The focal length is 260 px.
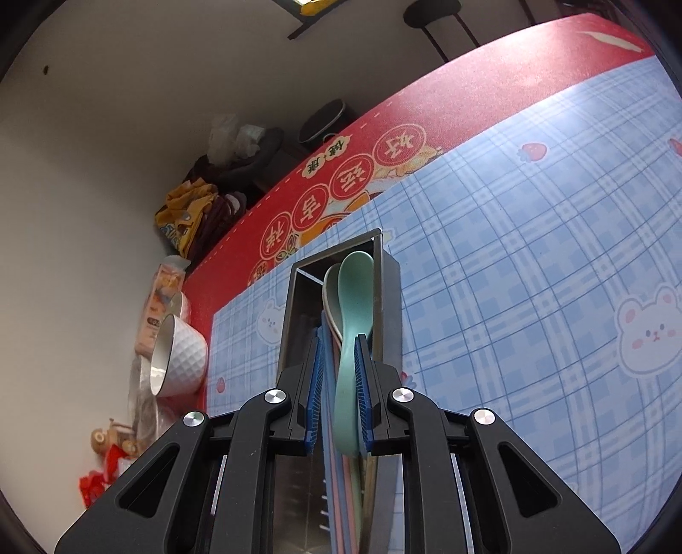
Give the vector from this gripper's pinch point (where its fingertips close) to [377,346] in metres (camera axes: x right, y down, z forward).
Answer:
(0.023, 0.001, 0.023)

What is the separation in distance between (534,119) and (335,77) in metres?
0.96

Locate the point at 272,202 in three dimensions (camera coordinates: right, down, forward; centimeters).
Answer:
(-11.3, -14.3, 44.5)

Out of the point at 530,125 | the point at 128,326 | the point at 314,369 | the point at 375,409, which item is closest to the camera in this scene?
the point at 375,409

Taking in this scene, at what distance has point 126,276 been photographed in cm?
66.0

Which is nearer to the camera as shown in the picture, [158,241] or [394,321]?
[394,321]

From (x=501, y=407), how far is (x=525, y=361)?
31mm

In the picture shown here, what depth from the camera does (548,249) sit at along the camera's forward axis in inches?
5.20

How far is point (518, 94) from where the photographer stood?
7.07 inches

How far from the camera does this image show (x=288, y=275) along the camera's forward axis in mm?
317

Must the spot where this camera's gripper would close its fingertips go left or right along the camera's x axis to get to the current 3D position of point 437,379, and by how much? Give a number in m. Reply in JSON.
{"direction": "right", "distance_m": 0.066}

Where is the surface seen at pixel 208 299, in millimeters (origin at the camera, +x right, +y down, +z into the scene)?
(-255, 32, 483)

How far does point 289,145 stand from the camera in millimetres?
1025

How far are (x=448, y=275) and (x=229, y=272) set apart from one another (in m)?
0.39

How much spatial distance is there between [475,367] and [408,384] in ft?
0.16

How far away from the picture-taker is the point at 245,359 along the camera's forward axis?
0.31m

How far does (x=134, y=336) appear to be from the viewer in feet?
2.02

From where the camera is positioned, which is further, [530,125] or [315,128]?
[315,128]

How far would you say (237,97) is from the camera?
837 millimetres

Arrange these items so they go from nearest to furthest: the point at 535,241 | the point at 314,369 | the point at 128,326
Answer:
1. the point at 314,369
2. the point at 535,241
3. the point at 128,326

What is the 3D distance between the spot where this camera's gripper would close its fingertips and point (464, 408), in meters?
0.09

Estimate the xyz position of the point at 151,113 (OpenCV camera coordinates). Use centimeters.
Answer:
(-83.2, -76.2, 77.8)

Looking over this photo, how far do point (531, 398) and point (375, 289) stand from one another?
0.403 ft

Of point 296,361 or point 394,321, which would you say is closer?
point 394,321

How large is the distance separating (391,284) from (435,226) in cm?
6.6

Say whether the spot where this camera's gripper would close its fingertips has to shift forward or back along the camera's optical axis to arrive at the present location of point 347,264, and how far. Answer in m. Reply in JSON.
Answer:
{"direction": "forward", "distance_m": 0.069}

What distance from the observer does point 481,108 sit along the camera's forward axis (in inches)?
8.27
